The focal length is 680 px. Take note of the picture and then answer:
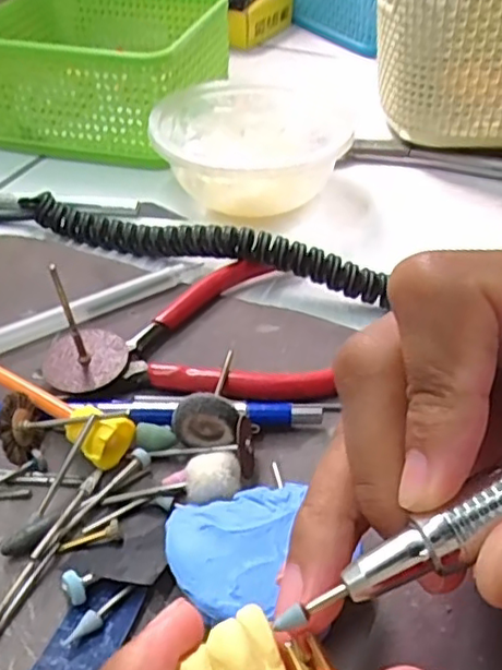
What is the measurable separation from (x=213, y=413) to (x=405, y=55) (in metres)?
0.248

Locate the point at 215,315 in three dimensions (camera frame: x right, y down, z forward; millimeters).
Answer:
(-15, -8, 297)

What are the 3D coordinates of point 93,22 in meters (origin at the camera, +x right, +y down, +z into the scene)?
(-0.109, -0.215, 0.485)

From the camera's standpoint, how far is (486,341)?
0.410 ft

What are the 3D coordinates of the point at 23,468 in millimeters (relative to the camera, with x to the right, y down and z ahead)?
(-77, 46, 231)

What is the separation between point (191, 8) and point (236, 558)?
387 mm

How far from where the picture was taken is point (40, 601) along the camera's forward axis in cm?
19.6

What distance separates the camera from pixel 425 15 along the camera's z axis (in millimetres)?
354

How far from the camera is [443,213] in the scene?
37.5 cm

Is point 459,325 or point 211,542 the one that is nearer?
point 459,325

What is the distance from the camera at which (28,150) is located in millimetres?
415

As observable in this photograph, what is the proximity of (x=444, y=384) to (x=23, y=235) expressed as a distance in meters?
0.274

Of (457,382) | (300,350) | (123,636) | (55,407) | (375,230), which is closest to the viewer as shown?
(457,382)

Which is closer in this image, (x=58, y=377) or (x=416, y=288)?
(x=416, y=288)

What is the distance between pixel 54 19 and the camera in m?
0.482

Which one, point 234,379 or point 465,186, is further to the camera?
point 465,186

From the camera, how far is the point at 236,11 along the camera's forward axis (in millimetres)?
525

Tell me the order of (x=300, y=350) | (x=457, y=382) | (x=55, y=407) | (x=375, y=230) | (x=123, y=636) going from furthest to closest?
1. (x=375, y=230)
2. (x=300, y=350)
3. (x=55, y=407)
4. (x=123, y=636)
5. (x=457, y=382)

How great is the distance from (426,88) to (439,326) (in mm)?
289

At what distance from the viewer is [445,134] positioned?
1.270 ft

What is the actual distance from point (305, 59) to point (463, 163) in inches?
8.46

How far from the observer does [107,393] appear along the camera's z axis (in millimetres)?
254
